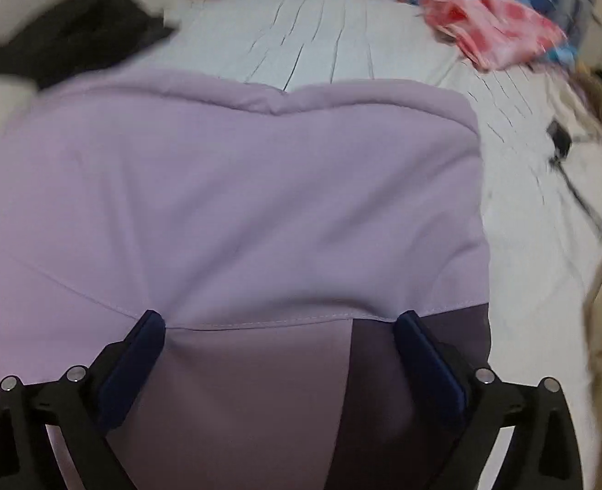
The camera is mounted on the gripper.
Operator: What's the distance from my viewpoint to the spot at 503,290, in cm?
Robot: 16.0 centimetres
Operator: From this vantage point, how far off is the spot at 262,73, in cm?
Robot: 33.0 centimetres
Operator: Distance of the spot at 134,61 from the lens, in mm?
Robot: 415 millimetres
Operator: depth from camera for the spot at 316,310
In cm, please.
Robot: 12.3 centimetres
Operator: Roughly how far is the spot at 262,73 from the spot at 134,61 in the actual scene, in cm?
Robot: 33.0 centimetres
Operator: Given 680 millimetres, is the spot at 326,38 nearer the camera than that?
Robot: yes
